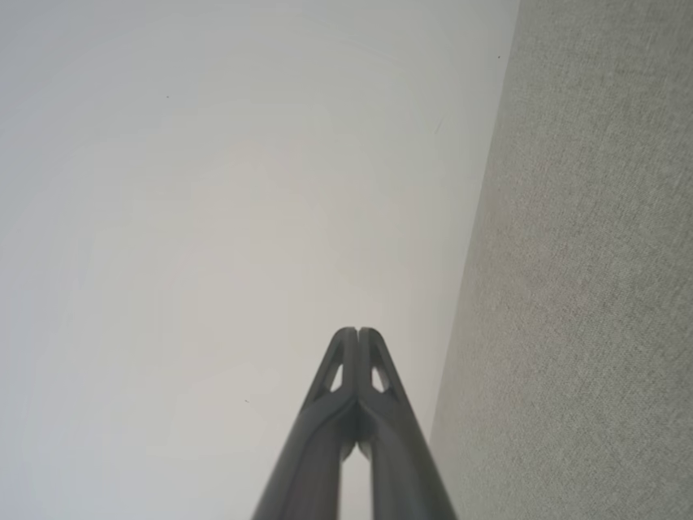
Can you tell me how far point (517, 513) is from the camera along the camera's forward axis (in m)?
0.28

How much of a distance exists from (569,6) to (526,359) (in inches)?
8.57

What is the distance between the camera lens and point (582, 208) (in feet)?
0.68

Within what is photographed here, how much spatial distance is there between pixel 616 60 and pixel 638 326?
12.3 centimetres

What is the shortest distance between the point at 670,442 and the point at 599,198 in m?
0.11

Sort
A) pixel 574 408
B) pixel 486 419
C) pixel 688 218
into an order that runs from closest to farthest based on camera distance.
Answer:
pixel 688 218
pixel 574 408
pixel 486 419

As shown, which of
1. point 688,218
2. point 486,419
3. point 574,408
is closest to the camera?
point 688,218

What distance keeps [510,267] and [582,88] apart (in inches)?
5.10

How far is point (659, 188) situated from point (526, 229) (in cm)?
11.8

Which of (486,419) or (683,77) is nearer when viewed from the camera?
(683,77)

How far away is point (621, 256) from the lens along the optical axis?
0.18m

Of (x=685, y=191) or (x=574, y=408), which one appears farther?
(x=574, y=408)

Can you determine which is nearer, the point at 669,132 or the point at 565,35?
the point at 669,132

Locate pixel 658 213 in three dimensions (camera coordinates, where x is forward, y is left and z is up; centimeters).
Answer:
(15.7, -12.5, 1.9)

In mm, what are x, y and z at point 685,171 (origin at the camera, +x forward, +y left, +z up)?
(145, -126, 33)

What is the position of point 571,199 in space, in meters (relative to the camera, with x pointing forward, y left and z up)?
(0.218, -0.123, 0.033)

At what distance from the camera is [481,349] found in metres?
0.36

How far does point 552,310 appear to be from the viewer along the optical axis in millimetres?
235

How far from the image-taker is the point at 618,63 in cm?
18.3

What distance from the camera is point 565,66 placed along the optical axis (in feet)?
0.76

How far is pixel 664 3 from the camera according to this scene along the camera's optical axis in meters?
0.15

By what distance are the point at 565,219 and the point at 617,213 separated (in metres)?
0.04

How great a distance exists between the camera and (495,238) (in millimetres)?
333
